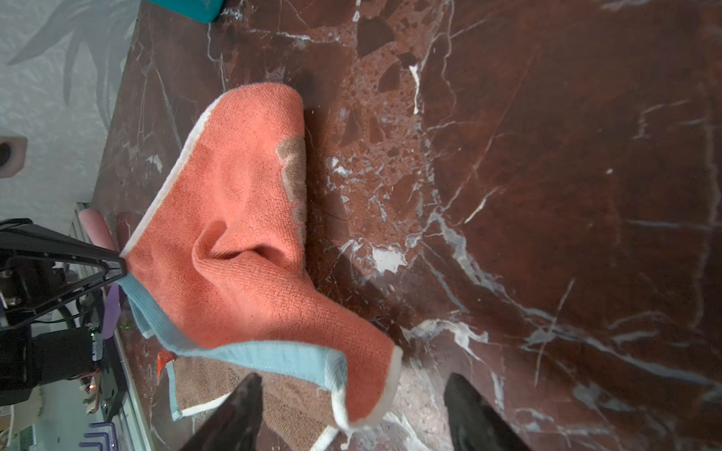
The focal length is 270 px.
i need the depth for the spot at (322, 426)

14.4 centimeters

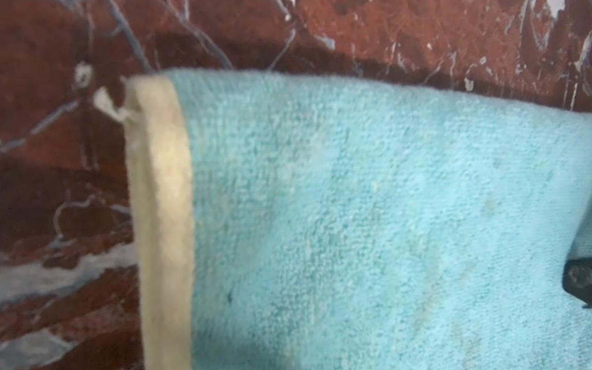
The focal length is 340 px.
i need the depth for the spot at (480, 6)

14.9 centimeters

